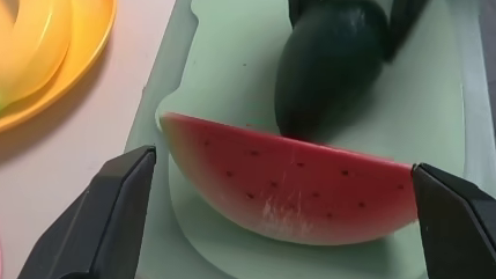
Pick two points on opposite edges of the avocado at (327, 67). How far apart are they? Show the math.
True span ≈ 5.4 cm
Endpoints: (287, 41), (367, 92)
Span in pixels = √((367 - 287)² + (92 - 41)²) = 95 px
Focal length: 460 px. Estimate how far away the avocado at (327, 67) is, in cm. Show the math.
Distance = focal length · true span / span in pixels = 460 · 5.4 / 95 = 26.1 cm
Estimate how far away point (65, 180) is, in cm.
26.7
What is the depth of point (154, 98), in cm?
29.4
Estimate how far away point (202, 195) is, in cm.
21.8
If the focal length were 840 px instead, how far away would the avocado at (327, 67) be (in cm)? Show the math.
Distance = focal length · true span / span in pixels = 840 · 5.4 / 95 = 47.7 cm
